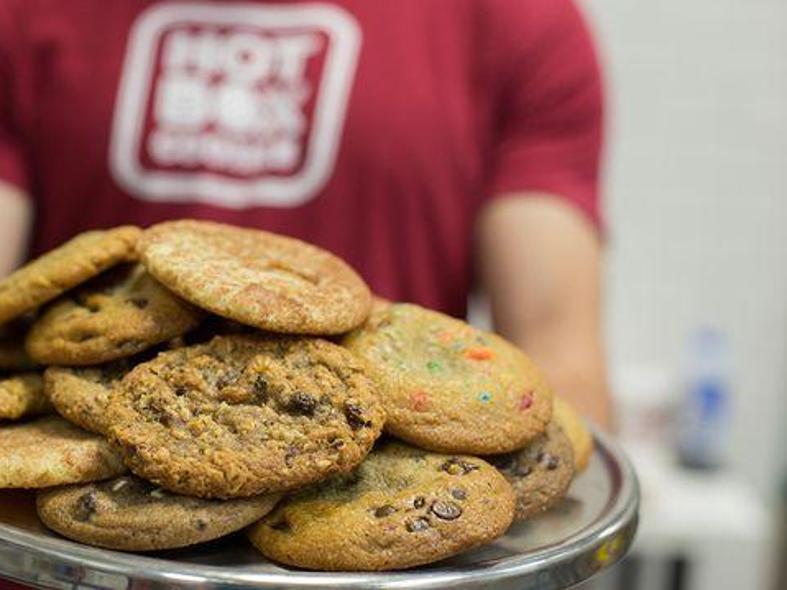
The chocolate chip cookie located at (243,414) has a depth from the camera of sixty-five centimetres.
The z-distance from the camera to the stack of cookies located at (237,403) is sixty-five centimetres.
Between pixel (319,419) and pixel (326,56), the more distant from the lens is pixel (326,56).
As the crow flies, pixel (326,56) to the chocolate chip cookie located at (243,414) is thirty-six centimetres.
